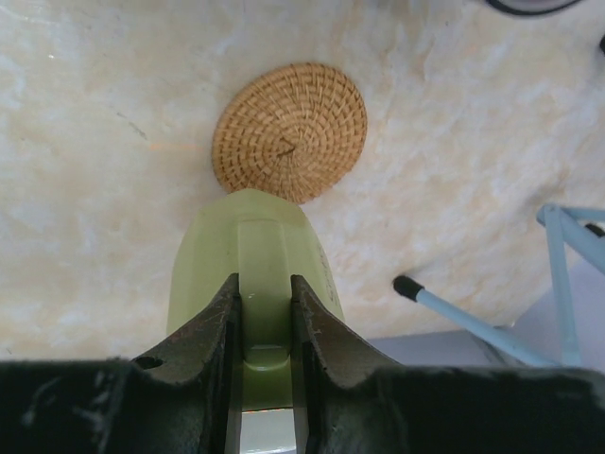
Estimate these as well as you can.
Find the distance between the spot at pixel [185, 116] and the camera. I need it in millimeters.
It's 219 mm away.
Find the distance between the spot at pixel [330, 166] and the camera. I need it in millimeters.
It's 274 mm away.
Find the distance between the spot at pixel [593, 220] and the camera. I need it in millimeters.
It's 354 mm away.
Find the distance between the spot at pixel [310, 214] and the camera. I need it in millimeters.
It's 304 mm away.
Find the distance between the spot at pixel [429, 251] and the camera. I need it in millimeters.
It's 396 mm away.
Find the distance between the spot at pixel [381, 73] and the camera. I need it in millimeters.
It's 247 mm away.
